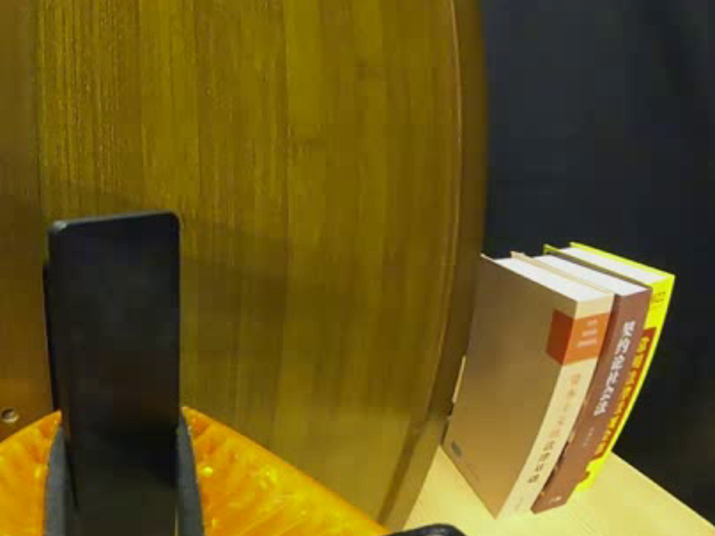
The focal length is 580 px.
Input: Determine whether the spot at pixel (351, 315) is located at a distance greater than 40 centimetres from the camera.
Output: No
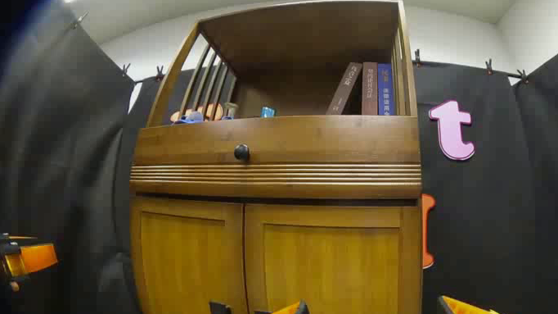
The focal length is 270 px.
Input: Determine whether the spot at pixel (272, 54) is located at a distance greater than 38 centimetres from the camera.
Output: Yes
